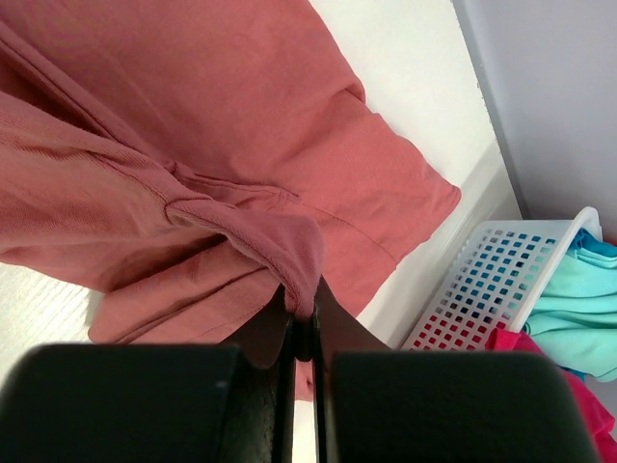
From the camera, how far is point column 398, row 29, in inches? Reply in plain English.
Looking through the camera, point column 398, row 29 is about 11.4 inches away.
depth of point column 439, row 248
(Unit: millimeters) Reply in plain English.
From the viewpoint of this photo, point column 439, row 248 is 405 millimeters away.
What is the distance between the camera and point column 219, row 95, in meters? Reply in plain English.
Measured from the camera, point column 219, row 95 is 0.216 meters away.
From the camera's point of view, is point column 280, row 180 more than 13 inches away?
nope
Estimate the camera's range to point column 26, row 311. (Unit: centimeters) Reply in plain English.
Looking through the camera, point column 26, row 311 is about 19.1 centimeters away.
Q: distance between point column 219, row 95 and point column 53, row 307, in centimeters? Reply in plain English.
From point column 219, row 95 to point column 53, row 307 it is 14.6 centimeters.
